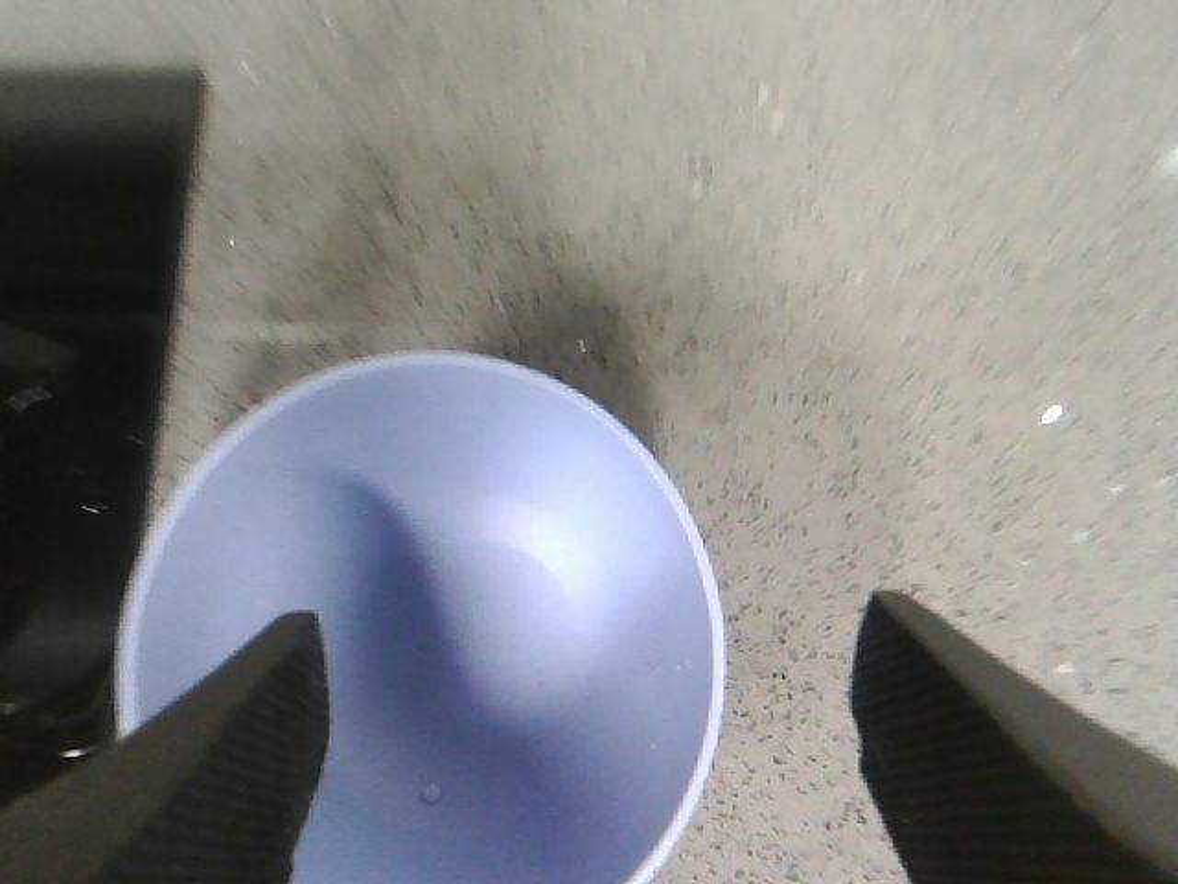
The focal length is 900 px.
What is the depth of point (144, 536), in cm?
30.2
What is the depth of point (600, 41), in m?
0.331
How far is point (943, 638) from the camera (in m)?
0.099
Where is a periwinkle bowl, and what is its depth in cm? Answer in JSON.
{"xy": [424, 606], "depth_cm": 28.1}
